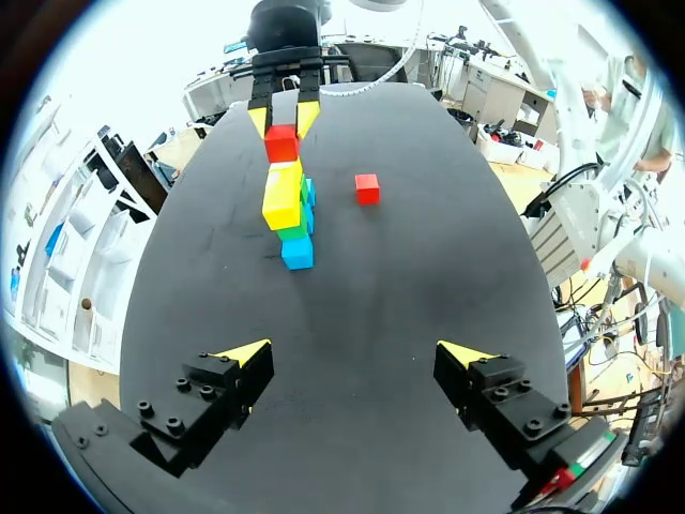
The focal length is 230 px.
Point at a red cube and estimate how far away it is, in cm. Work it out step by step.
Pixel: (367, 182)
Edge pixels: (366, 175), (369, 204)
Size in the image = sqrt((369 - 366)**2 + (204 - 175)**2) = 29 px
Real size ~ 4.0 cm
Distance = focal length * real size / size in the image = 230 * 4.0 / 29 = 31.7 cm
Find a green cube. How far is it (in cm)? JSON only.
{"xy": [295, 232], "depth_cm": 23.3}
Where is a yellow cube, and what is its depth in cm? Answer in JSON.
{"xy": [279, 208], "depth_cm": 19.5}
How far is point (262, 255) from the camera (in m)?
0.28
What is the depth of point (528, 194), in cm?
138.0
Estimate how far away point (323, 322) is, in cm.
23.3
